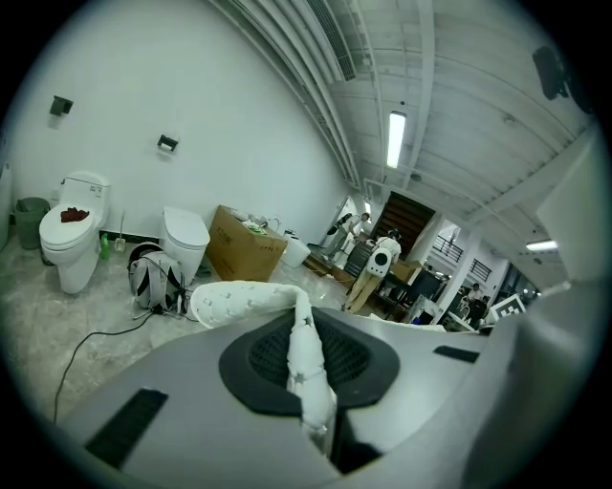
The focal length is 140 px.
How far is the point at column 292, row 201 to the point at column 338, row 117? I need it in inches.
Around 63.8 in, point to point.
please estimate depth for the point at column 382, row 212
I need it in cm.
421.0 cm, roughly.
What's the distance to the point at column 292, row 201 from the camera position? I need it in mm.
Maybe 2685 mm.
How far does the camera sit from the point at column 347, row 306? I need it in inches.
The camera is 87.7 in from the point at column 347, row 306.
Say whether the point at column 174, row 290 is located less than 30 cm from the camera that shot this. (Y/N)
N
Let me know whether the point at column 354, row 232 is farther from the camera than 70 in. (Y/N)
Y
